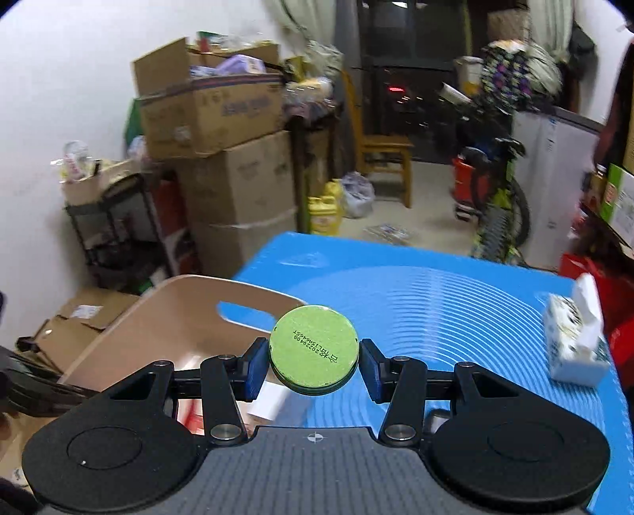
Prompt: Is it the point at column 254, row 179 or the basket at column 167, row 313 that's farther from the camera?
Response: The point at column 254, row 179.

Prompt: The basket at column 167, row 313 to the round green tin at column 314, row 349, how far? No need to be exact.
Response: Around 266 millimeters.

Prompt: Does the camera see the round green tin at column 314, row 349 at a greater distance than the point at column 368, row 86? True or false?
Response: False.

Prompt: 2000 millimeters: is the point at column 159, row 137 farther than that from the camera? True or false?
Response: False.

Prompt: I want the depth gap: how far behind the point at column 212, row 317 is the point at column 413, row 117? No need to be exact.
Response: Around 2180 millimeters.

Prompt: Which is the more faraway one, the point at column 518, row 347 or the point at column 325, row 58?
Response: The point at column 325, row 58.

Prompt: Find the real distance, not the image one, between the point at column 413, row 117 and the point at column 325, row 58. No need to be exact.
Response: Around 1550 millimeters.

